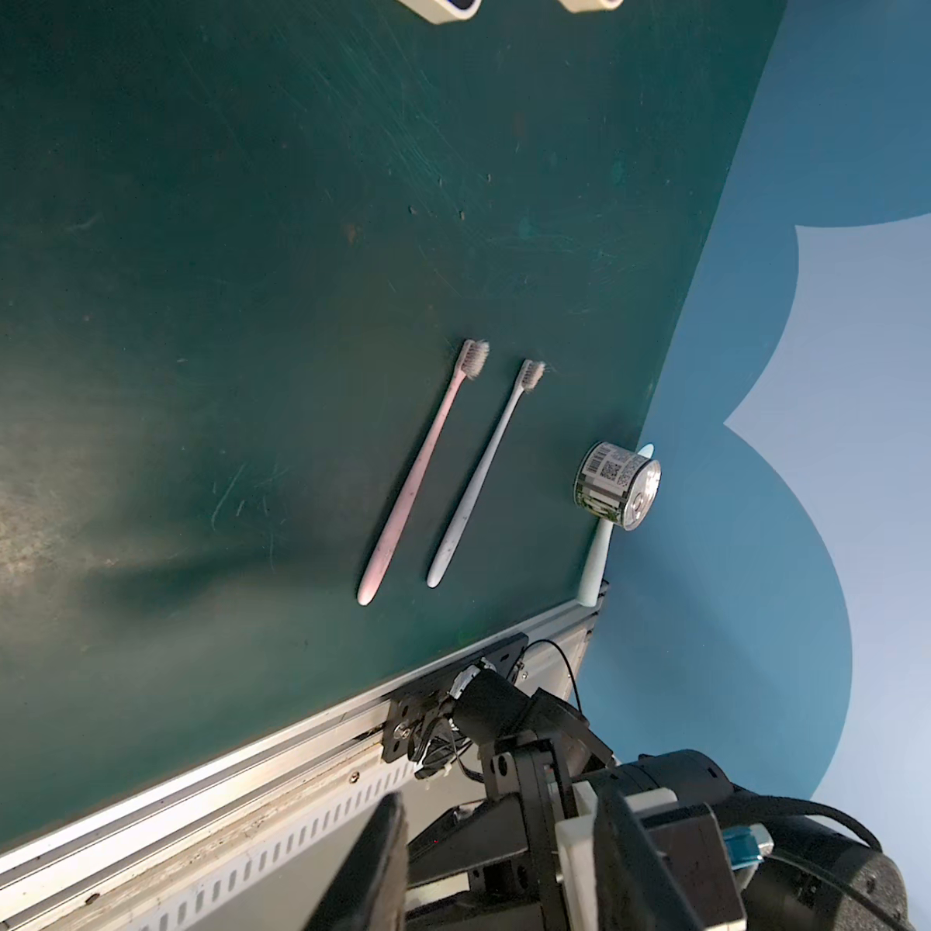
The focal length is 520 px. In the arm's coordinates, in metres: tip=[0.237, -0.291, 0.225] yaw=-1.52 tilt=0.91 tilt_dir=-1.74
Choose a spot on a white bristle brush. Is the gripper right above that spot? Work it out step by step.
White bristle brush: pixel (473, 351)
Spot straight below the gripper: (75, 431)
Offset right in the picture ≈ 0.213 m
Offset up in the picture ≈ -0.032 m, after correcting for the viewing angle (in raw pixels, the point is above the landing spot)
Picture right, in the arm's axes = (cos(yaw), sin(yaw)) = (cos(-1.52), sin(-1.52)) = (0.051, -0.999)
Picture up, in the arm's axes = (-sin(yaw), cos(yaw)) = (0.999, 0.051)
Move = offset right × picture right + offset up × picture up = 0.213 × (0.051, -0.999) + (-0.032) × (0.999, 0.051) = (-0.021, -0.214) m
Target = tip + move = (0.237, -0.291) + (-0.021, -0.214) = (0.216, -0.505) m
Length of the move = √((-0.021)² + (-0.214)²) = 0.215 m
Lined up (within 0.02 m)? 0.215 ≥ 0.02, so no
